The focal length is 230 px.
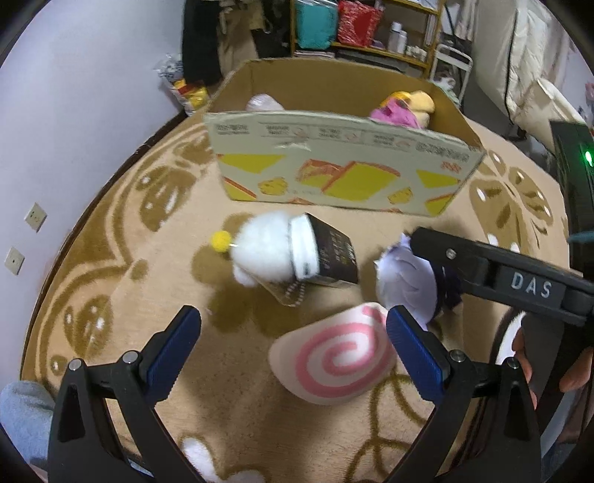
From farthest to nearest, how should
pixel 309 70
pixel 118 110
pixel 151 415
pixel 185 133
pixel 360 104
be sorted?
1. pixel 118 110
2. pixel 185 133
3. pixel 360 104
4. pixel 309 70
5. pixel 151 415

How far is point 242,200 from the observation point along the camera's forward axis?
238 millimetres

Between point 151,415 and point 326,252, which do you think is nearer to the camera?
point 151,415

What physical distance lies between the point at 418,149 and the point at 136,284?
0.278 m

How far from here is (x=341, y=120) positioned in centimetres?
14.1

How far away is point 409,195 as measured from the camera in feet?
0.681

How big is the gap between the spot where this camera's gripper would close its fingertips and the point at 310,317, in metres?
0.056

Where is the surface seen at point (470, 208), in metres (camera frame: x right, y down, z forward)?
(0.241, -0.046, 0.242)

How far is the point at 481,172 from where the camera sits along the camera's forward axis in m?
0.282

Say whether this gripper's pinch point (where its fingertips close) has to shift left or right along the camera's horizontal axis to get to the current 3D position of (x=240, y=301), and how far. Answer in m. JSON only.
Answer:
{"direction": "left", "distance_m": 0.044}

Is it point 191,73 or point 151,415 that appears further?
point 191,73

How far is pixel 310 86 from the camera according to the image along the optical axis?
0.240 meters

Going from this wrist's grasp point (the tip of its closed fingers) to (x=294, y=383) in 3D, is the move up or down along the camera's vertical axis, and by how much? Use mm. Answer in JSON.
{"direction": "down", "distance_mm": 41}

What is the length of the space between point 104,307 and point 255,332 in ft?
0.527

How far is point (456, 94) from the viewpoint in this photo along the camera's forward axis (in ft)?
2.478

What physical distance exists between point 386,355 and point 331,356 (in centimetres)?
3.6

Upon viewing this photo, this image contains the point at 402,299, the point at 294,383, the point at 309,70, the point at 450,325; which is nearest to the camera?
the point at 294,383

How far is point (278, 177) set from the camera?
203 mm

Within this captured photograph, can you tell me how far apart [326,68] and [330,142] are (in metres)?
0.143

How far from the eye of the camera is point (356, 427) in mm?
131

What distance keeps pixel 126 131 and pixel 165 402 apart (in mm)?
1158

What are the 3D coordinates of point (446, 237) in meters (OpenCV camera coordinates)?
(0.089, -0.003, 0.113)

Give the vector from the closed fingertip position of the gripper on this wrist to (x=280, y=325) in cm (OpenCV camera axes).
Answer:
(-1.1, 3.1, 4.2)

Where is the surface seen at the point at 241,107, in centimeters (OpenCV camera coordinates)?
(-5.8, -15.1, 22.0)

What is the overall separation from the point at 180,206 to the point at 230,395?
0.203m

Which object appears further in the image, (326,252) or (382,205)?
(382,205)

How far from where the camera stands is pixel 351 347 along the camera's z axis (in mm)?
118
